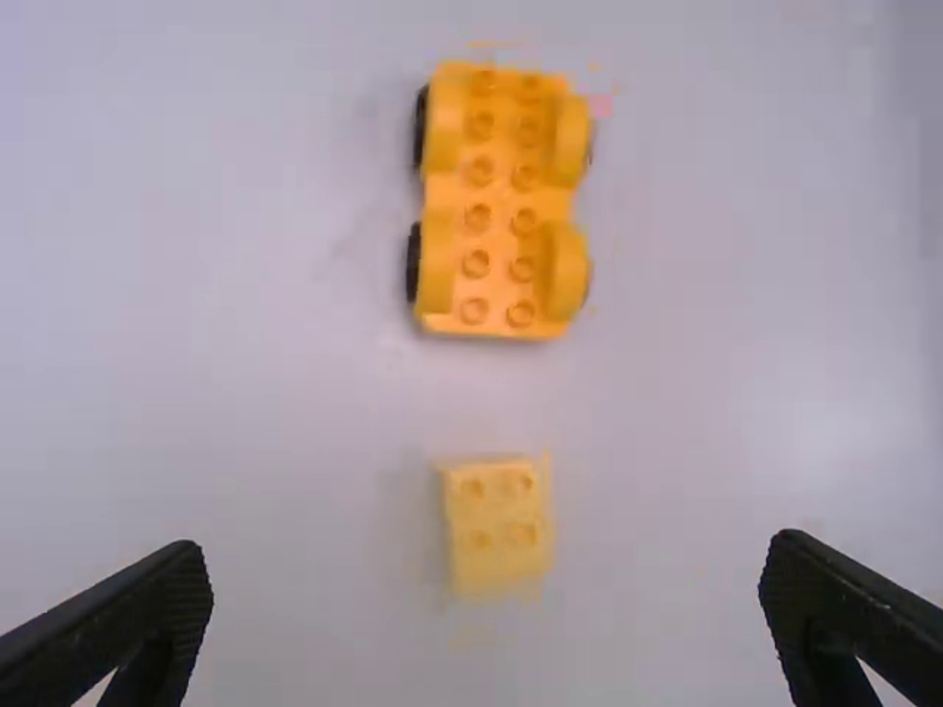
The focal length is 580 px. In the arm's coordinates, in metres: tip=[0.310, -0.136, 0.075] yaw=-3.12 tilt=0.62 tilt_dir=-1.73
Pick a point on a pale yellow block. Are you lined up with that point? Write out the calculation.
Pale yellow block: at (497, 525)
Spot straight below the gripper: (449, 508)
Offset right in the image: about 0.015 m
Offset up in the image: about -0.005 m
Image right, in the arm's axes = (cos(yaw), sin(yaw)) = (cos(-3.12), sin(-3.12)) = (-1.000, -0.022)
Image up, in the arm's axes = (-sin(yaw), cos(yaw)) = (0.022, -1.000)
Move = offset right * image right + offset up * image up = 0.015 * (-1.000, -0.022) + (-0.005) * (0.022, -1.000) = (-0.015, 0.005) m
New position = tip + move = (0.310, -0.136) + (-0.015, 0.005) = (0.295, -0.131) m
Length of the move = sqrt((-0.015)^2 + 0.005^2) = 0.016 m
Lined up (within 0.02 m)? 0.016 < 0.02, so yes
